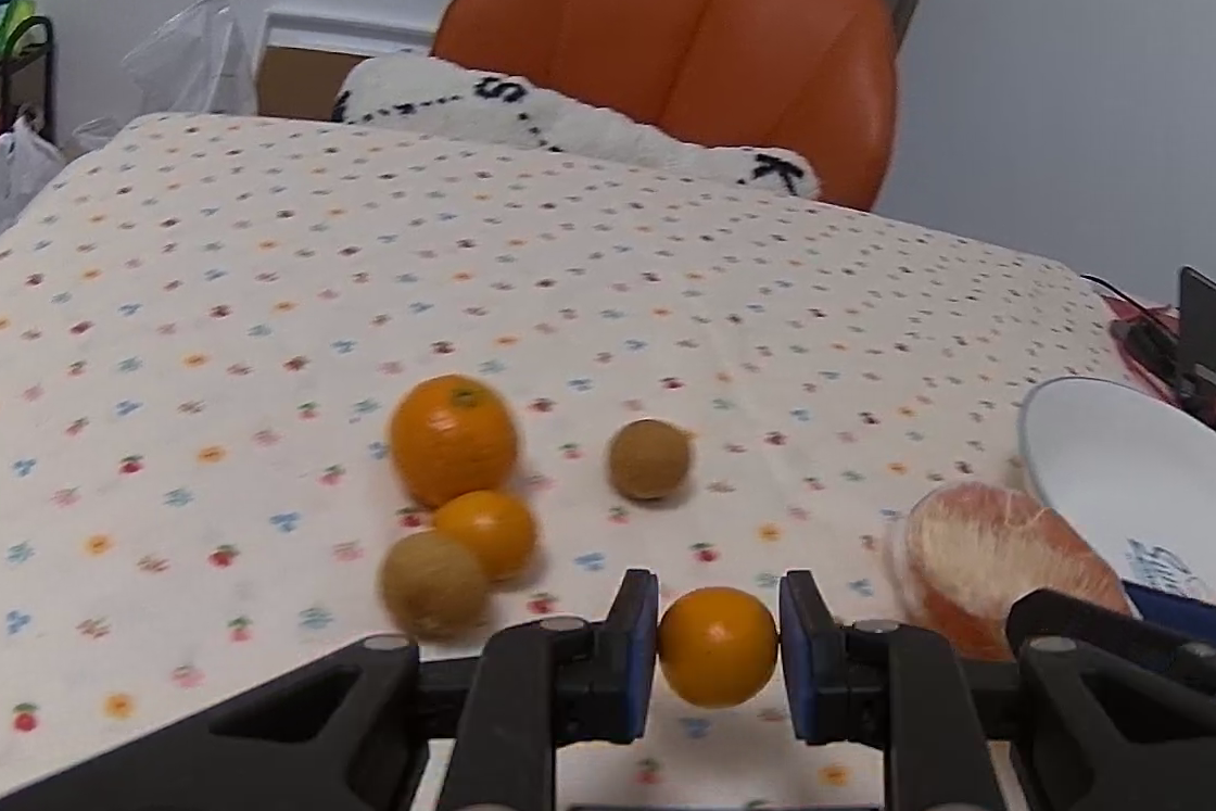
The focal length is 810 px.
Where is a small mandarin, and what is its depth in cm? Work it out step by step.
Pixel: (718, 646)
Edge pixels: (718, 587), (718, 709)
Apparent size = 709 − 587 = 122 px
Physical size ≈ 2.3 cm
Distance = focal length × physical size / apparent size = 810 × 2.3 / 122 = 15.3 cm
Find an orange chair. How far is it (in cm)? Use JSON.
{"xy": [688, 30], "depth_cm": 78.8}
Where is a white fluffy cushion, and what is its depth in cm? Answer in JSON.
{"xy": [558, 123], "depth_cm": 70.8}
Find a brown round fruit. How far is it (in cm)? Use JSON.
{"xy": [435, 584], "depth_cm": 17.7}
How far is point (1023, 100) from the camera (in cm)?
137.3
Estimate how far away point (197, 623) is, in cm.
16.3
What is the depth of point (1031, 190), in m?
1.346
